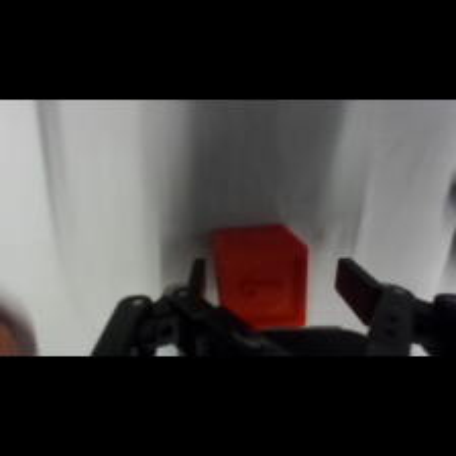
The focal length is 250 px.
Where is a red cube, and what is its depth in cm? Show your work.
Position in the image: (261, 271)
Edge pixels: (218, 277), (306, 277)
Apparent size = 306 - 218 = 88 px
Actual size ≈ 5.4 cm
Distance from the camera = focal length × actual size / apparent size = 250 × 5.4 / 88 = 15.3 cm
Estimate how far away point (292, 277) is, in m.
0.152
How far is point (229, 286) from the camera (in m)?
0.152
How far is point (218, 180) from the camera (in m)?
0.181
